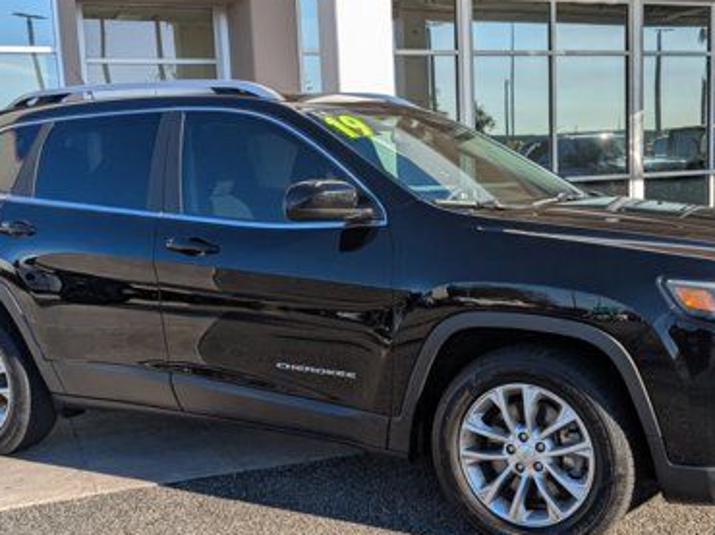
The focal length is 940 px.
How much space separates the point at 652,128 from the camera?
48.8 ft

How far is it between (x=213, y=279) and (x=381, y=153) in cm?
92

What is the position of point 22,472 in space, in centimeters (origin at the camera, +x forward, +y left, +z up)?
(495, 171, -105)

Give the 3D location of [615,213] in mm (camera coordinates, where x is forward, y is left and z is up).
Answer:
(3946, -1094, 230)

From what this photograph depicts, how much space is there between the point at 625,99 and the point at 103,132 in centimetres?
1147

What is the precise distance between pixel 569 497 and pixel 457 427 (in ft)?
1.65

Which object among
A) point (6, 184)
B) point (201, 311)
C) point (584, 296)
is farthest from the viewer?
point (6, 184)

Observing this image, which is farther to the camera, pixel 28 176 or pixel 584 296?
pixel 28 176

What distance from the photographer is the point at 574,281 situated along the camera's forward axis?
3417 mm

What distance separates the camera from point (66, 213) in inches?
187

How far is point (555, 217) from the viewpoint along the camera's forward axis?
3.80 meters

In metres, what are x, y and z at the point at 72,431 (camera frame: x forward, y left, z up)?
(5.66, 1.67, -0.97)

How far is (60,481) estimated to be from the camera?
4784 mm

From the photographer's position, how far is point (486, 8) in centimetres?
1368

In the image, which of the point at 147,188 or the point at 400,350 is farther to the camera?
the point at 147,188

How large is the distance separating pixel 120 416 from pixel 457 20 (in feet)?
30.2

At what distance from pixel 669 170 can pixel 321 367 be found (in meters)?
12.4

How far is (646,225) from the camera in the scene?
3.71 metres

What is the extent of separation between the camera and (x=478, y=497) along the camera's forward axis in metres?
3.66

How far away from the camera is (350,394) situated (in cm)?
391

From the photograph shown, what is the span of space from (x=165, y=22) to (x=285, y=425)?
34.0 feet

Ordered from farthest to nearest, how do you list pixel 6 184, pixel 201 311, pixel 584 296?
pixel 6 184, pixel 201 311, pixel 584 296

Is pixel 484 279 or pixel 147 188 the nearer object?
pixel 484 279
